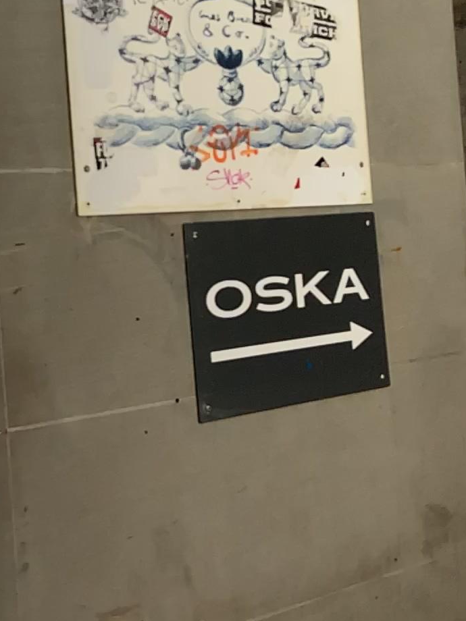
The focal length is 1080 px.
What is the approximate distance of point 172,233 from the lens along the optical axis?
6.98 ft

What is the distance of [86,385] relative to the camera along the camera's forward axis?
200 cm

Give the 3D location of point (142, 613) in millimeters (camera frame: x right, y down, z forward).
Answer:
(-173, 569, 2077)

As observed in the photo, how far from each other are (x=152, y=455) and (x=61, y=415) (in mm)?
224

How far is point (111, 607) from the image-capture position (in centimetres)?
203

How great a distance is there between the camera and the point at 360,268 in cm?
248

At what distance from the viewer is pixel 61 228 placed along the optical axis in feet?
6.42

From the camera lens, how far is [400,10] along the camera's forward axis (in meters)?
2.58

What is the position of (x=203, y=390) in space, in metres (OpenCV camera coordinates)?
(-0.06, 0.16, 2.17)

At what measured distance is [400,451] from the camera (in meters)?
2.56

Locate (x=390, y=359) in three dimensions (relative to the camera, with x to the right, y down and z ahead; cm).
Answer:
(36, 11, 254)

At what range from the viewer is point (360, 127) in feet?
8.12

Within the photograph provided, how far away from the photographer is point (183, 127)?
2.14m
